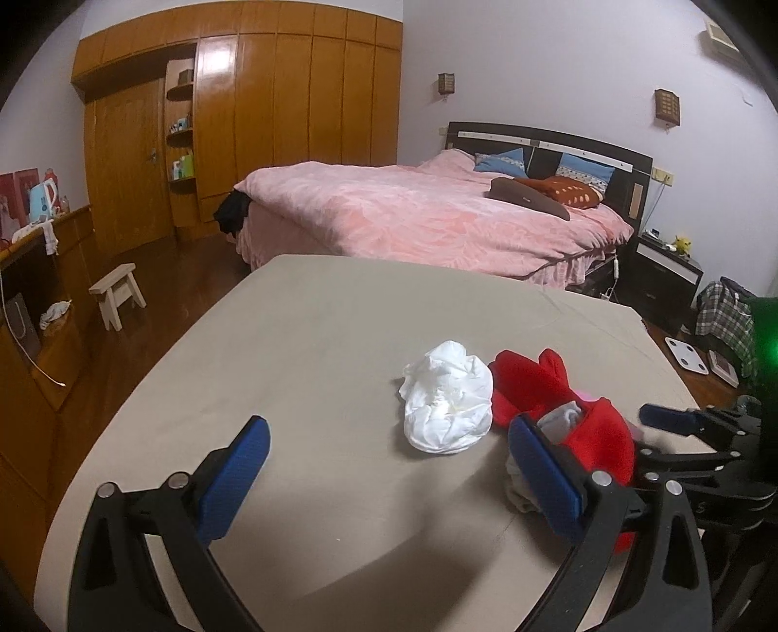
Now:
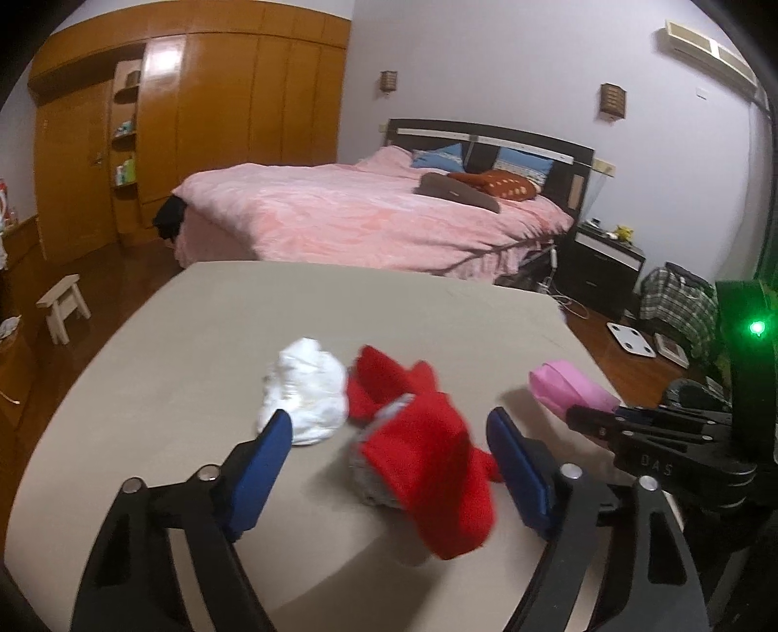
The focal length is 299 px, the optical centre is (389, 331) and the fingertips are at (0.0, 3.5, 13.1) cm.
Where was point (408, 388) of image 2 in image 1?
[567, 395]
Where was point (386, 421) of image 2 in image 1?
[573, 427]
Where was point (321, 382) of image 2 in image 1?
[473, 388]
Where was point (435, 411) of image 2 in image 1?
[610, 418]
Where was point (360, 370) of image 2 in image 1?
[497, 376]
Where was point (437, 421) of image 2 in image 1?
[612, 428]
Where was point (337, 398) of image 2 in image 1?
[488, 404]
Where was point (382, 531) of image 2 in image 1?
[526, 538]
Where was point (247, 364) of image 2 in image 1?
[361, 366]
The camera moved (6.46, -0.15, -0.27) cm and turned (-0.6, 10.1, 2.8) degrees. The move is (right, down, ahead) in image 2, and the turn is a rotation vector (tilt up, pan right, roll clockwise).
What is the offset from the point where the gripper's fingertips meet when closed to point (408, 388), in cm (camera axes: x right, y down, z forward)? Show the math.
Same point in image 1: (567, 395)
Lens distortion: too large to triangulate
Estimated depth ≈ 18.1 cm
Right of the camera = (x - centre x) × depth / focal length = (408 - 389) × 18.1 / 299 = 1.2 cm
Down from the camera = (y - centre y) × depth / focal length = (388 - 331) × 18.1 / 299 = 3.5 cm
From the fingertips = (right, down, depth) - fingertips = (1.2, 3.5, 18.1) - (0.0, 3.5, 13.1) = (1.2, 0.0, 5.0) cm
Between the fingers? no
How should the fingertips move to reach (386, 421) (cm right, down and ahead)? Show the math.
Same point in image 1: (573, 427)
Lens distortion: too large to triangulate
Estimated depth ≈ 12.7 cm
Right of the camera ≈ -0.1 cm
Down from the camera ≈ 4.0 cm
From the fingertips = (right, down, depth) - fingertips = (-0.1, 4.0, 12.7) - (0.0, 3.5, 13.1) = (-0.1, 0.5, -0.4) cm
Between the fingers? yes
